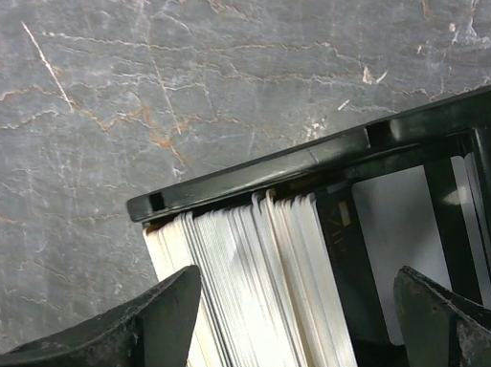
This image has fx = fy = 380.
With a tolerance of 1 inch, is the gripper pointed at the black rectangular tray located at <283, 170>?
no
